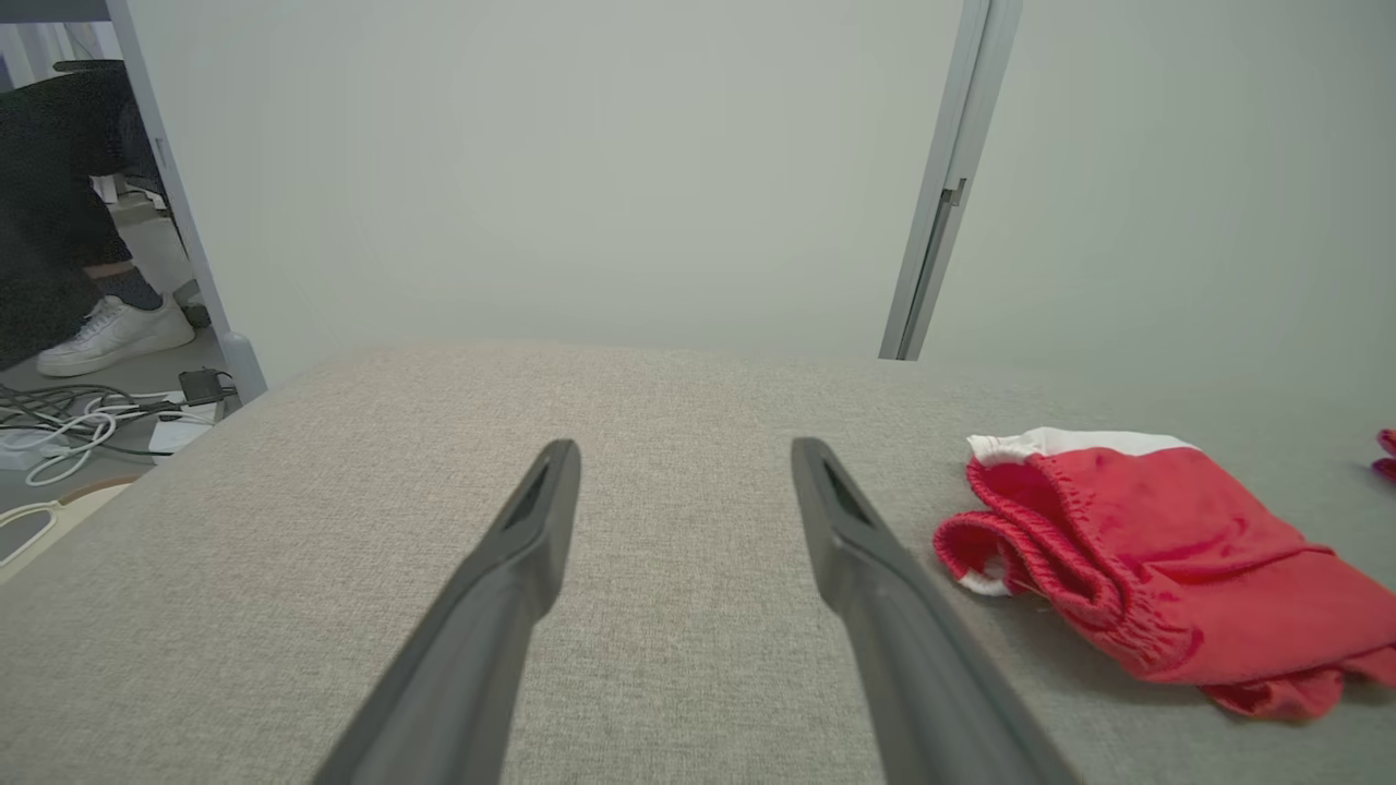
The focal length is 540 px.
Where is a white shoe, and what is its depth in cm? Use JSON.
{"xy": [116, 331], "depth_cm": 113.1}
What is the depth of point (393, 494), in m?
0.289
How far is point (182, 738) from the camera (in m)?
0.179
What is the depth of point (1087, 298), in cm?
73.8
